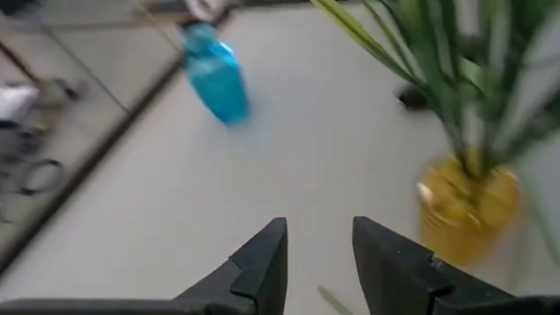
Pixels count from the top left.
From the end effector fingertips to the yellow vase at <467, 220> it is 17.7 cm.
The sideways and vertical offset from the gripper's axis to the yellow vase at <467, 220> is 12.3 cm to the right and 5.3 cm down.
